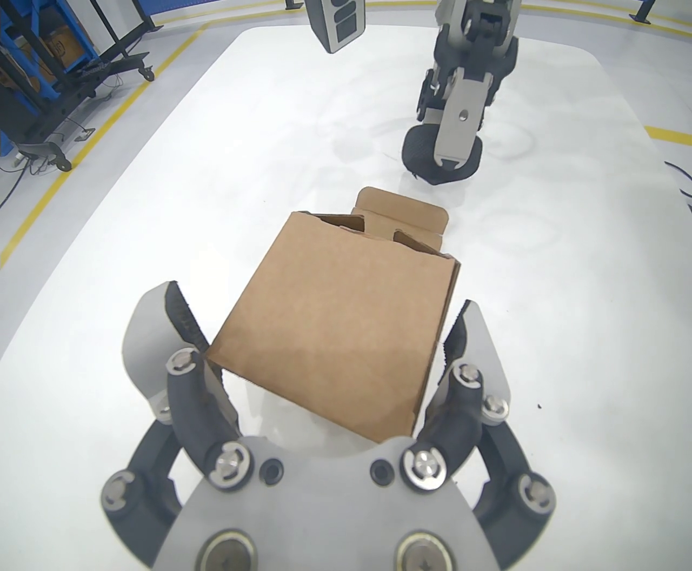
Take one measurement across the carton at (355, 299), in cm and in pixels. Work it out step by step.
Actual size ≈ 8.1 cm
Opposite edges: (264, 255), (438, 340)
Apparent size = sqrt((438 - 264)^2 + (340 - 255)^2) = 194 px
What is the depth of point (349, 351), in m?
0.093
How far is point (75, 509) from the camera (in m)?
0.140
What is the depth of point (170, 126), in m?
0.315
